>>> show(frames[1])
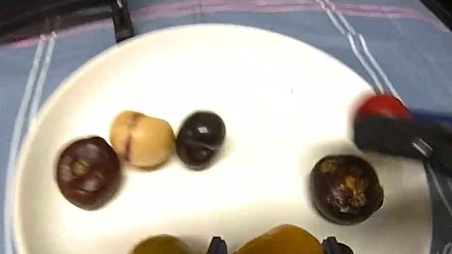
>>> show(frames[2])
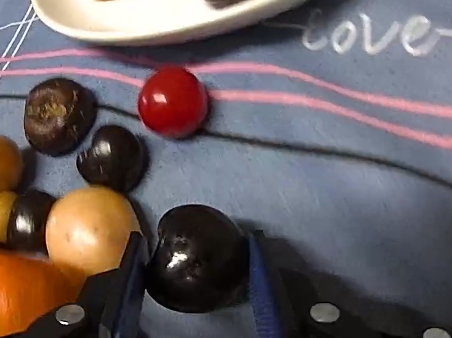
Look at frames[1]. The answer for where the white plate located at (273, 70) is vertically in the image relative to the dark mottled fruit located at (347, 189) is up.
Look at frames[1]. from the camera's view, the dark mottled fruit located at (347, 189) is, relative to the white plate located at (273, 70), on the right.
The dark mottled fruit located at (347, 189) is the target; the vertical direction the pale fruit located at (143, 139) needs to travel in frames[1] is down.
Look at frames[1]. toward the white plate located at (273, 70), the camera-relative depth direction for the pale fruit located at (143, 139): farther
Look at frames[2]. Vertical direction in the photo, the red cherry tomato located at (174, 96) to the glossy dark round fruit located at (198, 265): down.
